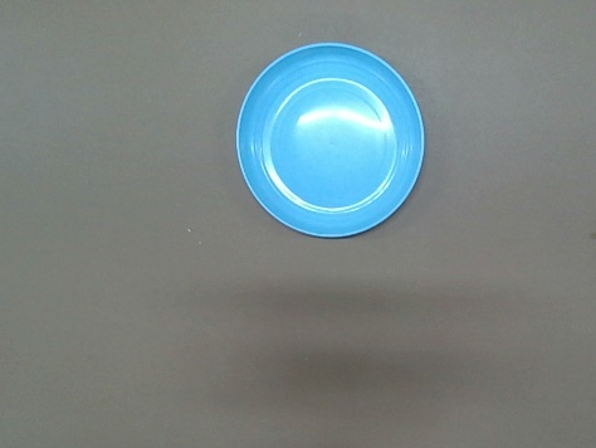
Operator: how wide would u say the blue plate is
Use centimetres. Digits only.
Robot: 19.8
